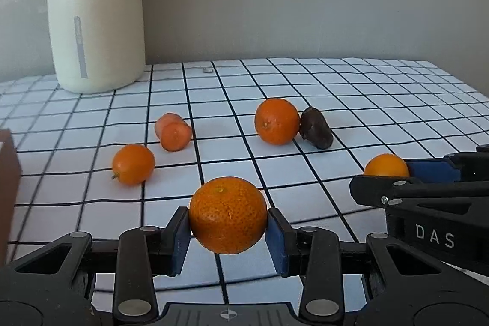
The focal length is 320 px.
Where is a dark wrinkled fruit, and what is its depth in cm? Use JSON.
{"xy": [315, 131], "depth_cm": 28.9}
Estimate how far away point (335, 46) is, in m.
0.566
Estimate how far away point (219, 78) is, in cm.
45.2
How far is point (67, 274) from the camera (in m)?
0.070
